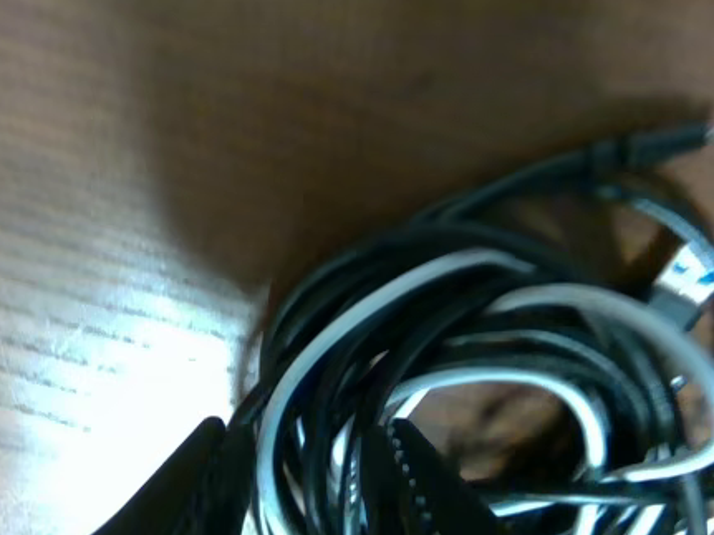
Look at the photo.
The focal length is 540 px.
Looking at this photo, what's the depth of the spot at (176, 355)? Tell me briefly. It's about 0.122 m away.
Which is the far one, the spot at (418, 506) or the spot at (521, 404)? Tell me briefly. The spot at (521, 404).
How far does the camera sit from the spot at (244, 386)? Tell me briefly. 0.127 m.
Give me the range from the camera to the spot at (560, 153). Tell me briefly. 0.122 m, roughly.
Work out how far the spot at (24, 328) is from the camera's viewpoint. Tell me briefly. About 0.115 m from the camera.
